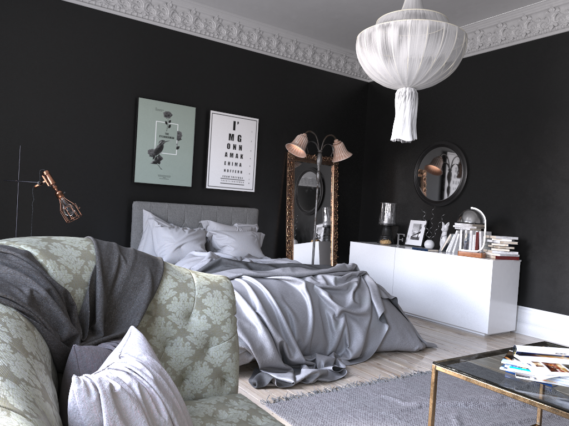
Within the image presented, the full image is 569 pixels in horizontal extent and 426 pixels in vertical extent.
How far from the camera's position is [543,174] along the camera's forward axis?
5748mm

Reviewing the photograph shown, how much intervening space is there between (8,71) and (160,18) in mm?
1901

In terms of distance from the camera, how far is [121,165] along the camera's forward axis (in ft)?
19.9

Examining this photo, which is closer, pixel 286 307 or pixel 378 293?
pixel 286 307

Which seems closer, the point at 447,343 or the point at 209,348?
the point at 209,348

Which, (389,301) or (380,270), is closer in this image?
(389,301)

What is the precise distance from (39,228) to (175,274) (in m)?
3.99

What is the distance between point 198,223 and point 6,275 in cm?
499

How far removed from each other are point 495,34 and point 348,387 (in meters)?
4.99

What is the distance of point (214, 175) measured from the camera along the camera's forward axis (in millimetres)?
6710

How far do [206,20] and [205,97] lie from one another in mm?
1003

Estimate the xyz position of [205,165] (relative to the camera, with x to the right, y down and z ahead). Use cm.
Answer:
(-107, -79, 669)

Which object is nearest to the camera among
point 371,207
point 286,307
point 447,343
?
point 286,307

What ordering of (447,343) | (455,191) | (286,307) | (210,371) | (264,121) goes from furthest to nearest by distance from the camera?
(264,121) → (455,191) → (447,343) → (286,307) → (210,371)

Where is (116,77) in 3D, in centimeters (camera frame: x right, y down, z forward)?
(-204, -176, 597)

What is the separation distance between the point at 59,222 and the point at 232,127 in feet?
8.40

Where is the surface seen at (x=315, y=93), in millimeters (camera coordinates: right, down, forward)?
(478, -2011, 7643)

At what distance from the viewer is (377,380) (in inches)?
152

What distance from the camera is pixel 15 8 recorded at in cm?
534

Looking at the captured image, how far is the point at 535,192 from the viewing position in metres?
5.82

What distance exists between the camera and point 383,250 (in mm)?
6934

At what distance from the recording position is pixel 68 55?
223 inches

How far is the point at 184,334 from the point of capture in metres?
2.22
